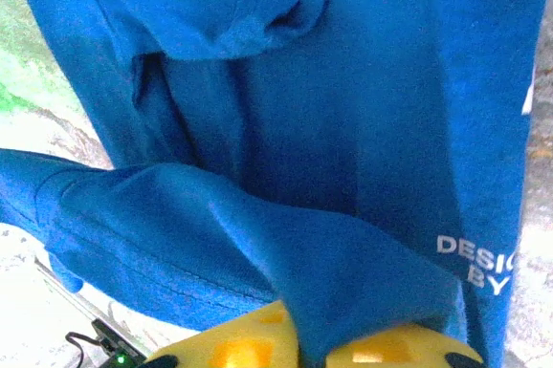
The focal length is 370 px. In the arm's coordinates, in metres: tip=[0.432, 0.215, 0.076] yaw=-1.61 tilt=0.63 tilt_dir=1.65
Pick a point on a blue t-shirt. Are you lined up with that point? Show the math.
Blue t-shirt: pixel (302, 105)
Where the gripper would land if it went straight down: (397, 212)
Offset right in the picture ≈ -0.041 m
Offset up in the picture ≈ 0.030 m
Picture right, in the arm's axes = (cos(yaw), sin(yaw)) = (cos(-1.61), sin(-1.61)) = (-0.039, -0.999)
Picture up, in the arm's axes = (-sin(yaw), cos(yaw)) = (0.999, -0.039)
Move = offset right · picture right + offset up · picture up = -0.041 · (-0.039, -0.999) + 0.030 · (0.999, -0.039) = (0.032, 0.040) m
Target = tip + move = (0.432, 0.215) + (0.032, 0.040) = (0.464, 0.255) m
Distance to move = √(0.032² + 0.040²) = 0.051 m
Lined up (within 0.02 m)? 0.051 ≥ 0.02, so no
